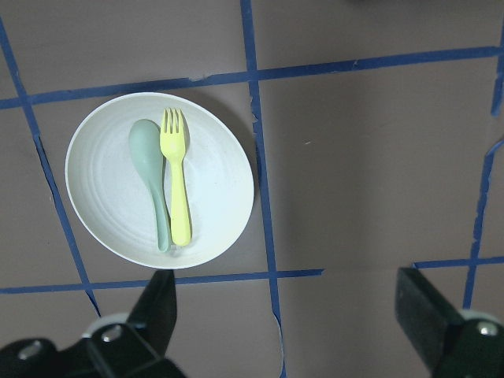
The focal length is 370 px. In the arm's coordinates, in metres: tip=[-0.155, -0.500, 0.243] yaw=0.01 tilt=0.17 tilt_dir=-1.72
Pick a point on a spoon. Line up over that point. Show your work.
Spoon: pixel (144, 134)
Going straight down, the gripper lands at: (279, 138)
Gap right in the image ≈ -0.139 m
Gap up in the image ≈ 0.011 m
Image right, in the arm's axes = (cos(yaw), sin(yaw)) = (cos(0.01), sin(0.01)) = (1.000, 0.010)
Image up, in the arm's axes = (-sin(yaw), cos(yaw)) = (-0.010, 1.000)
Move = gap right * image right + gap up * image up = -0.139 * (1.000, 0.010) + 0.011 * (-0.010, 1.000) = (-0.139, 0.010) m
Target = tip + move = (-0.155, -0.500) + (-0.139, 0.010) = (-0.294, -0.490) m
Length of the move = sqrt((-0.139)^2 + 0.010^2) = 0.139 m
Lined up to begin with (within 0.02 m)? 0.139 >= 0.02, so no
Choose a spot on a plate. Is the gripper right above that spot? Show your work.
Plate: pixel (111, 200)
Going straight down, the gripper lands at: (279, 138)
Gap right in the image ≈ -0.191 m
Gap up in the image ≈ -0.066 m
Image right, in the arm's axes = (cos(yaw), sin(yaw)) = (cos(0.01), sin(0.01)) = (1.000, 0.010)
Image up, in the arm's axes = (-sin(yaw), cos(yaw)) = (-0.010, 1.000)
Move = gap right * image right + gap up * image up = -0.191 * (1.000, 0.010) + (-0.066) * (-0.010, 1.000) = (-0.190, -0.068) m
Target = tip + move = (-0.155, -0.500) + (-0.190, -0.068) = (-0.345, -0.568) m
Length of the move = sqrt((-0.190)^2 + (-0.068)^2) = 0.202 m
Lined up (within 0.02 m)? 0.202 >= 0.02, so no
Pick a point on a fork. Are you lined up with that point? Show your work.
Fork: pixel (172, 139)
Going straight down, the gripper lands at: (279, 138)
Gap right in the image ≈ -0.110 m
Gap up in the image ≈ 0.005 m
Image right, in the arm's axes = (cos(yaw), sin(yaw)) = (cos(0.01), sin(0.01)) = (1.000, 0.010)
Image up, in the arm's axes = (-sin(yaw), cos(yaw)) = (-0.010, 1.000)
Move = gap right * image right + gap up * image up = -0.110 * (1.000, 0.010) + 0.005 * (-0.010, 1.000) = (-0.110, 0.004) m
Target = tip + move = (-0.155, -0.500) + (-0.110, 0.004) = (-0.265, -0.496) m
Length of the move = sqrt((-0.110)^2 + 0.004^2) = 0.110 m
Lined up (within 0.02 m)? 0.110 >= 0.02, so no
